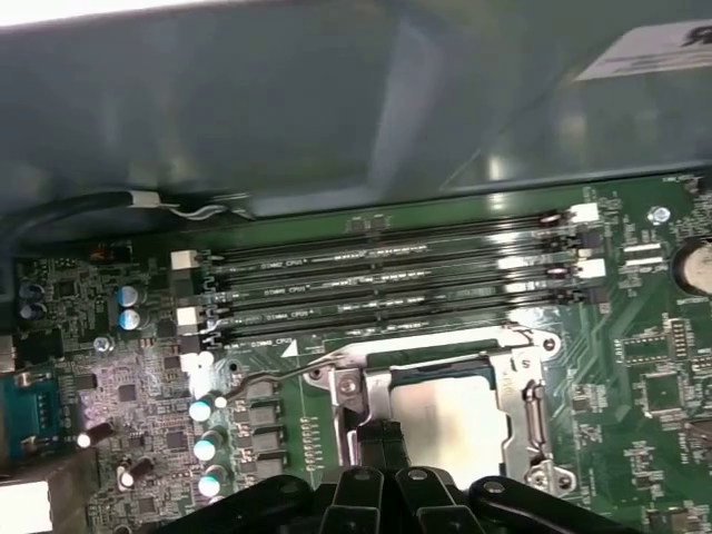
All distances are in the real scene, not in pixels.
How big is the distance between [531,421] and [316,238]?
11.0 cm

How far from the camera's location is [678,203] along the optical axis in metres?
0.180

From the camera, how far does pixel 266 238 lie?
175mm

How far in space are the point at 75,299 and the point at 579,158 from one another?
7.58 inches

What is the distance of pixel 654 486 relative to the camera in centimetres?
17.8

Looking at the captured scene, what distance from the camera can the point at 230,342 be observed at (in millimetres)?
174

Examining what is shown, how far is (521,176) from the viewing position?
0.162 metres

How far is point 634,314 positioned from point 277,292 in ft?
0.475

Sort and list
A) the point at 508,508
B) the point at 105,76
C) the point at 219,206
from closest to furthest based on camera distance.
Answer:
the point at 105,76
the point at 508,508
the point at 219,206

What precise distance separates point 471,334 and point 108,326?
14.4 cm

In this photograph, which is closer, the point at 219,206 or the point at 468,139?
the point at 468,139

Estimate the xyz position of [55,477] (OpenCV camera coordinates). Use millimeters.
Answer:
(-102, 70, 149)

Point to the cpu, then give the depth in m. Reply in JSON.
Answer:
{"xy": [452, 417], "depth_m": 0.168}

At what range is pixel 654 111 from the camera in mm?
100

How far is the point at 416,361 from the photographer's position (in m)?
0.174

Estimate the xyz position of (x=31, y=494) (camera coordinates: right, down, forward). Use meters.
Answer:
(-0.106, 0.073, 0.144)

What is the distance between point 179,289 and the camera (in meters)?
0.159

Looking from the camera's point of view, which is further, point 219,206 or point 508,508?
point 219,206
